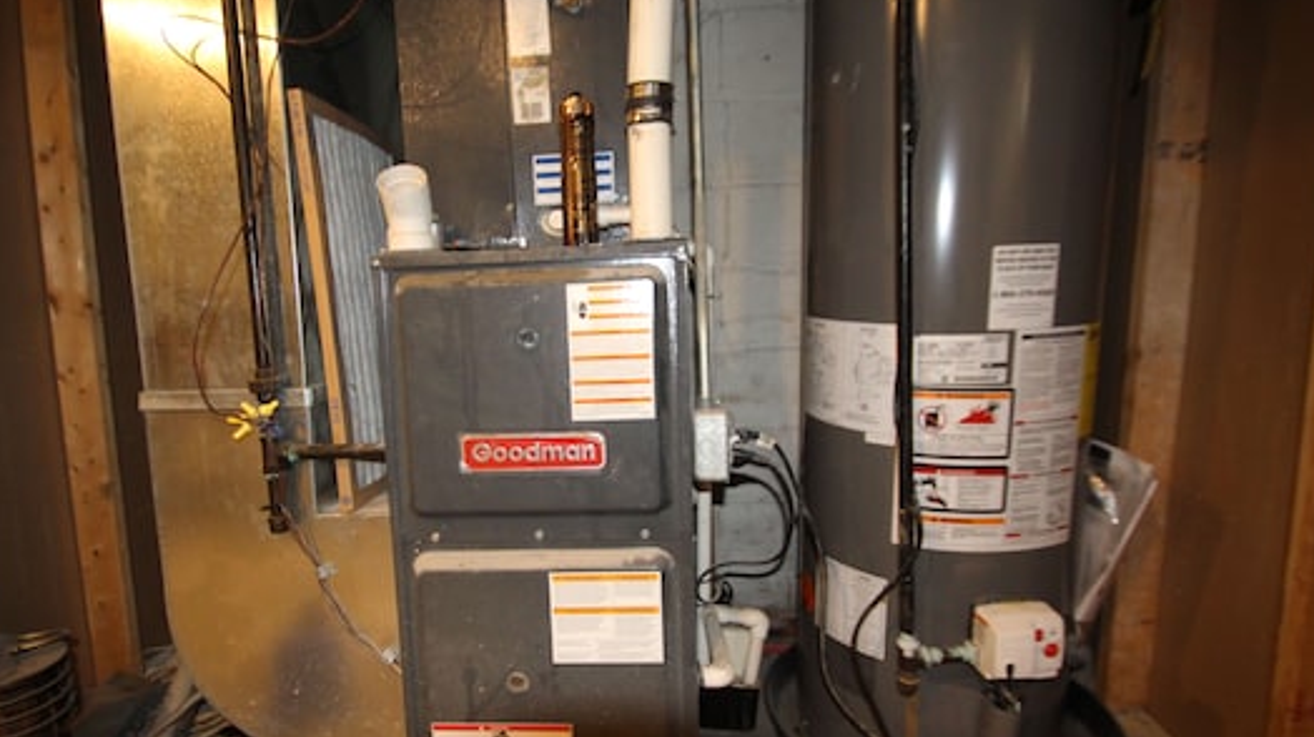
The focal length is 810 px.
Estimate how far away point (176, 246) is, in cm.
141.9
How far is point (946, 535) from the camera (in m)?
1.38
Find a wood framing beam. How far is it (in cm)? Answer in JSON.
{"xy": [78, 297], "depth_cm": 177.7}
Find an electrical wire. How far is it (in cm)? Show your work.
Pixel: (337, 597)
Endpoints: (287, 512), (397, 673)
Size in pixels = √((397 − 287)² + (673 − 512)²) = 195 px
Real size ≈ 35.5 cm
Distance = focal length × real size ÷ size in pixels = 810 × 35.5 ÷ 195 = 147.5 cm
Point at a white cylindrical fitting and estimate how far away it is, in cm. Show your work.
Pixel: (650, 181)
Endpoints: (648, 124), (650, 239)
Size in pixels = √((650 − 648)² + (239 − 124)²) = 115 px
Real size ≈ 17.4 cm
Distance = focal length × real size ÷ size in pixels = 810 × 17.4 ÷ 115 = 122.6 cm
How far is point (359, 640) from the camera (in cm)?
149.3
